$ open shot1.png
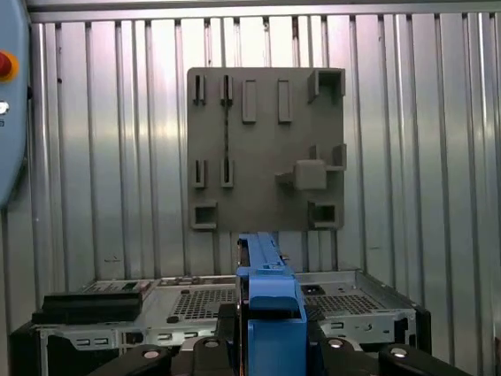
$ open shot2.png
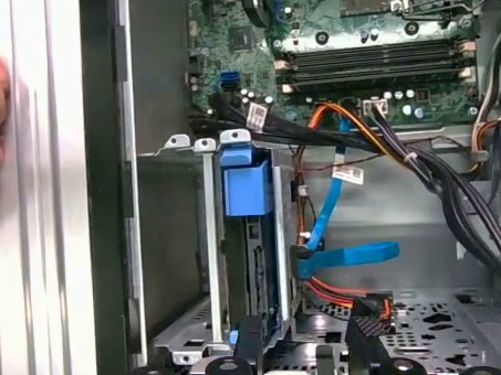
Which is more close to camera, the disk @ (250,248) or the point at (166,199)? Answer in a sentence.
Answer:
Looking at the disk @ (250,248) and the point at (166,199), what sits nearer the lens is the disk @ (250,248).
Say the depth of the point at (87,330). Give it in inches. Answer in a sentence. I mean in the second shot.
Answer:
From where the picture was taken, the point at (87,330) is about 17.7 in away.
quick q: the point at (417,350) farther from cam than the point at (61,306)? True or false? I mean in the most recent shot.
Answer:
false
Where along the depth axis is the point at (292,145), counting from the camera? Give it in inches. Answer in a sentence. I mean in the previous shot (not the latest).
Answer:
The distance from the camera to the point at (292,145) is 18.3 in.
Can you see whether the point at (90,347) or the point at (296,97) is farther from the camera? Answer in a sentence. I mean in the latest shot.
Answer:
Of the point at (90,347) and the point at (296,97), the more remote from the camera is the point at (90,347).
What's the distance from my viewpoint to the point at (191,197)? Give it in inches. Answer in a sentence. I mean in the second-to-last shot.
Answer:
The z-distance from the camera to the point at (191,197) is 18.1 in.
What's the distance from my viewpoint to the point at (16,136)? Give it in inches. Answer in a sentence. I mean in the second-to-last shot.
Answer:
Relative to the camera, the point at (16,136) sits at a depth of 16.4 in.
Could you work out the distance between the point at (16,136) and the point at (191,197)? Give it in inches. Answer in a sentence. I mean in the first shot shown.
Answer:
Taking depth into account, the point at (16,136) and the point at (191,197) are 8.8 in apart.
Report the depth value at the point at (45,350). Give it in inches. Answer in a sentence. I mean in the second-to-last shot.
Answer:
The point at (45,350) has a depth from the camera of 11.5 in.
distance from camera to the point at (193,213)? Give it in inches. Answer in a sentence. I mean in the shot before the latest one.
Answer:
Along the camera's viewing axis, the point at (193,213) is 16.7 in out.
